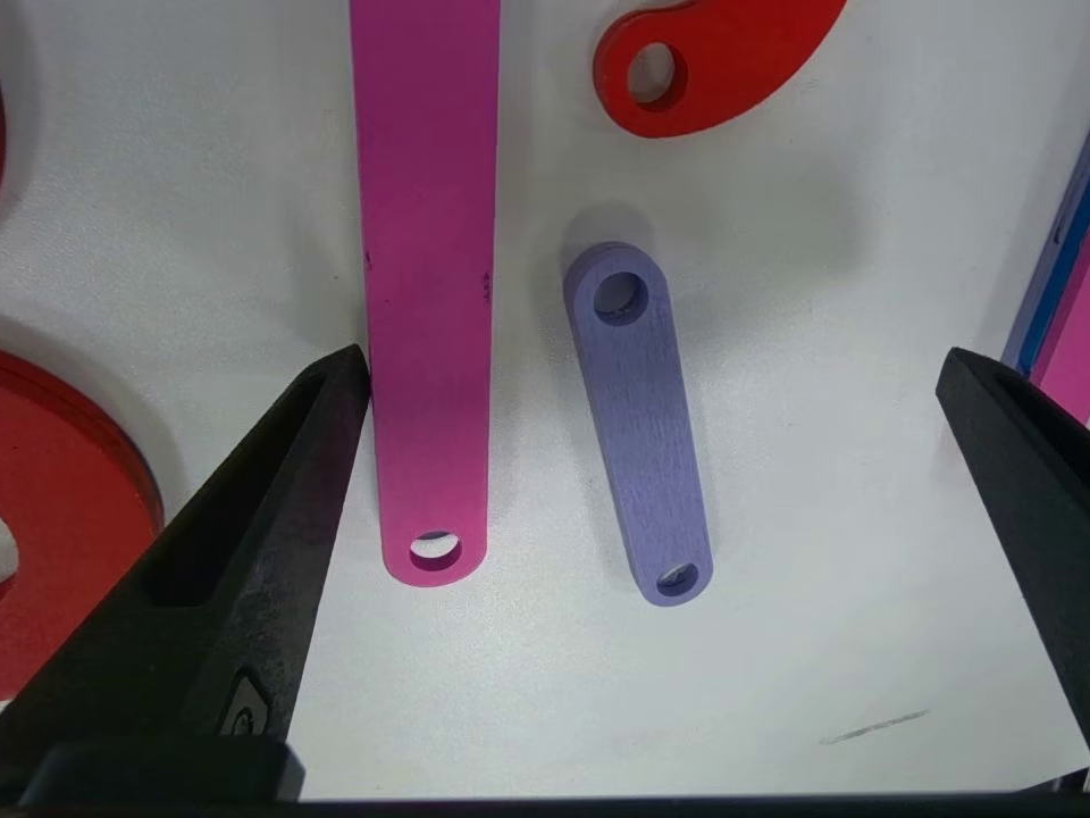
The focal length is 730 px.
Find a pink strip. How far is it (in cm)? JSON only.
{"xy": [426, 41], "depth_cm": 9.8}
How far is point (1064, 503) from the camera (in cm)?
8.8
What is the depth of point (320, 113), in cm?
10.9
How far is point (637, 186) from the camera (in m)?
0.128
